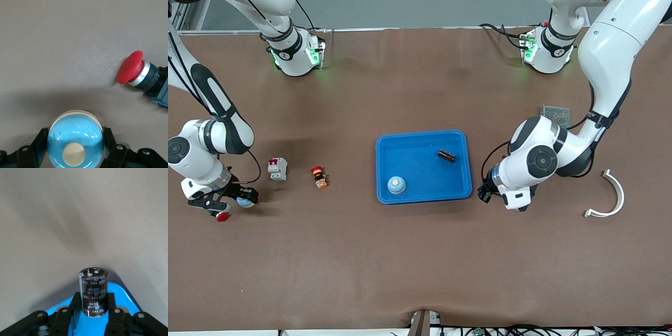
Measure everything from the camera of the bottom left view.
the electrolytic capacitor at [93, 291] - width	0.028 metres
the electrolytic capacitor at [93, 291] depth from viewpoint	0.132 metres
the electrolytic capacitor at [93, 291] major axis length	0.052 metres
